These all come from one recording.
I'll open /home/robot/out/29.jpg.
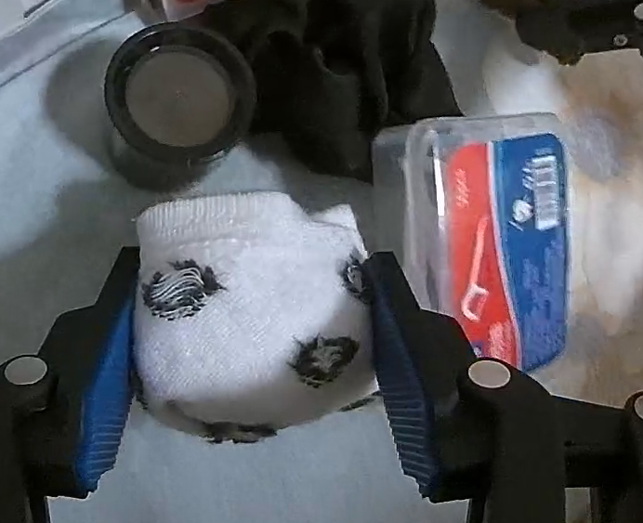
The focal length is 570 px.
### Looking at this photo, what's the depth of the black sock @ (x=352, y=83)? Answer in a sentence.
The estimated depth of the black sock @ (x=352, y=83) from the camera is 0.142 m.

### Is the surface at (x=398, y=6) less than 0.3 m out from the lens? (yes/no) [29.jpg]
yes

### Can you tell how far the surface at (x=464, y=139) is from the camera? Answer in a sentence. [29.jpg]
Seen from the camera, the surface at (x=464, y=139) lies at a depth of 0.127 m.

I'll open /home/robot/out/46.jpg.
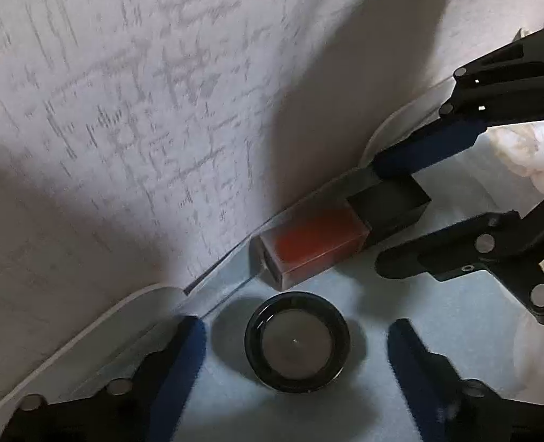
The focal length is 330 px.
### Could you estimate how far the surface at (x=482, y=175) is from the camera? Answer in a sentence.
Seen from the camera, the surface at (x=482, y=175) lies at a depth of 0.173 m.

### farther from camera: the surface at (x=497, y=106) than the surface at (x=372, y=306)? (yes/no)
no

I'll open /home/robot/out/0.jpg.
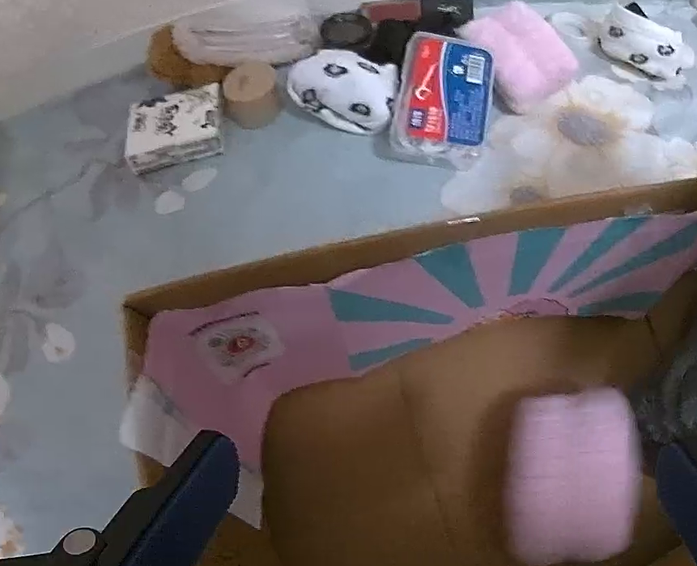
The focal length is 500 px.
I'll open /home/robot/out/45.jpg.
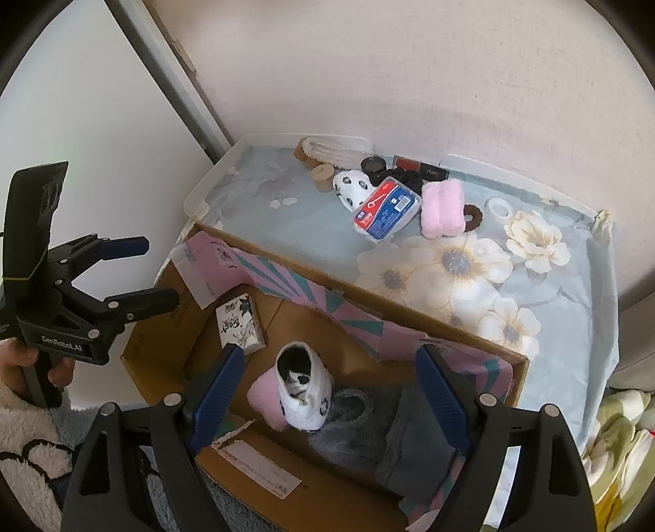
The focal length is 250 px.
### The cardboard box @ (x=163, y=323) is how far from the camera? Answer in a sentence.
The camera is separated from the cardboard box @ (x=163, y=323) by 0.220 m.

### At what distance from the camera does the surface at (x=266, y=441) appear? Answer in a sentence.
The depth of the surface at (x=266, y=441) is 0.200 m.

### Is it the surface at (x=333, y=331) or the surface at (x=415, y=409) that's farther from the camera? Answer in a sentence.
Out of the surface at (x=333, y=331) and the surface at (x=415, y=409), the one further from the camera is the surface at (x=333, y=331).

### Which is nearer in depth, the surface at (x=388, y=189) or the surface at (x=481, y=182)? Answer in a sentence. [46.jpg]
Comparing the surface at (x=388, y=189) and the surface at (x=481, y=182), the smaller distance from the camera belongs to the surface at (x=388, y=189).

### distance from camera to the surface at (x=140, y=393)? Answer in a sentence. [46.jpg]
The surface at (x=140, y=393) lies at roughly 0.071 m from the camera.

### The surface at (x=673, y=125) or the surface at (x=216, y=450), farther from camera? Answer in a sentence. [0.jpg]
Of the surface at (x=673, y=125) and the surface at (x=216, y=450), the more distant from the viewpoint is the surface at (x=673, y=125).

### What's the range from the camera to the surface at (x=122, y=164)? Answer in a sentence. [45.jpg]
Seen from the camera, the surface at (x=122, y=164) lies at a depth of 0.277 m.

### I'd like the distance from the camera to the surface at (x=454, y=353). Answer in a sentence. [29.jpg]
Seen from the camera, the surface at (x=454, y=353) lies at a depth of 0.088 m.

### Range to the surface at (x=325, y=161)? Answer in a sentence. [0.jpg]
The distance from the camera to the surface at (x=325, y=161) is 0.284 m.

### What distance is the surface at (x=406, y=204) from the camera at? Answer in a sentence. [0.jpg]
The range from the camera to the surface at (x=406, y=204) is 0.272 m.

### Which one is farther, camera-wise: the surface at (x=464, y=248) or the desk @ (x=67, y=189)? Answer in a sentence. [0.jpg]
Of the surface at (x=464, y=248) and the desk @ (x=67, y=189), the more remote from the camera is the desk @ (x=67, y=189).

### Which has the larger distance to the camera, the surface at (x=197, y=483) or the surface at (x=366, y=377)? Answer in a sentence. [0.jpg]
Between the surface at (x=366, y=377) and the surface at (x=197, y=483), the one that lies farther from the camera is the surface at (x=366, y=377).

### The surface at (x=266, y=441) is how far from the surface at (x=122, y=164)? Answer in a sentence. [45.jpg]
Between the surface at (x=122, y=164) and the surface at (x=266, y=441), the distance is 0.444 m.

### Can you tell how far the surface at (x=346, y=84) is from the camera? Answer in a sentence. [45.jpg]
From the lens, the surface at (x=346, y=84) is about 0.255 m away.

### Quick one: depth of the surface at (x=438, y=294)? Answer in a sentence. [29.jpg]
From the lens, the surface at (x=438, y=294) is about 0.130 m away.

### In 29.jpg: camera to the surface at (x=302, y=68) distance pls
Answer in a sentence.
The distance from the camera to the surface at (x=302, y=68) is 0.139 m.

